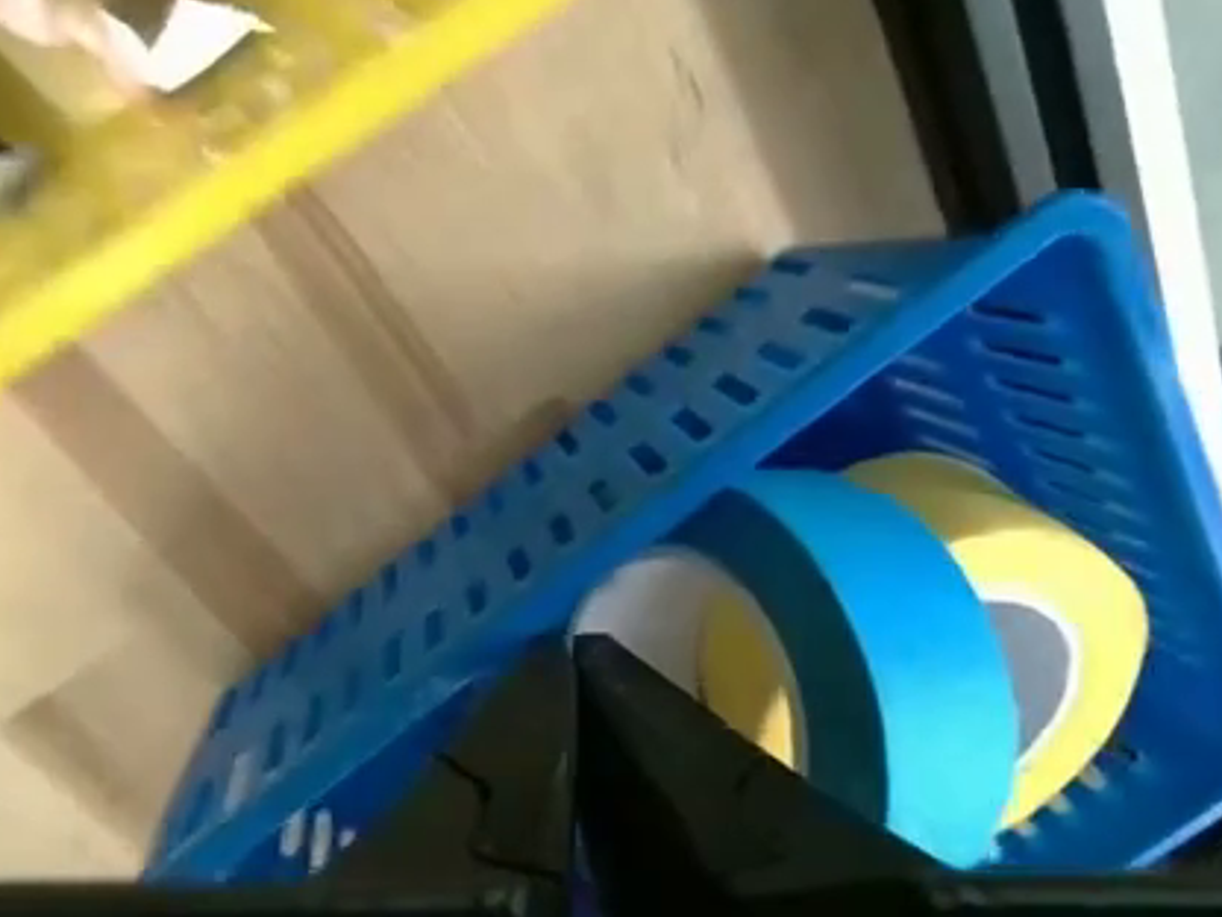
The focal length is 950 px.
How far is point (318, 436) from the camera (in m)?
0.152
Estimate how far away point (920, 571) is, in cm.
10.8
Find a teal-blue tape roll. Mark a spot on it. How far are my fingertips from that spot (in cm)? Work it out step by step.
Where the fingertips would meet: pixel (583, 667), depth ≈ 10.9 cm
Teal-blue tape roll: pixel (856, 580), depth ≈ 10.4 cm
Ahead = object depth − fingertip depth = 10.4 − 10.9 = -0.5 cm
Right of the fingertips ≈ 3.0 cm
Down from the fingertips ≈ -1.0 cm
Distance = √(ahead² + right² + down²) = √((-0.5)² + 3.0² + (-1.0)²) = 3.2 cm
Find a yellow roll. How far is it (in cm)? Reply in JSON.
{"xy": [1056, 592], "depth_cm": 12.3}
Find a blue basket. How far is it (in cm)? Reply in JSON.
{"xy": [979, 348], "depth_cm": 13.3}
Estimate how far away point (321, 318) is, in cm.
14.4
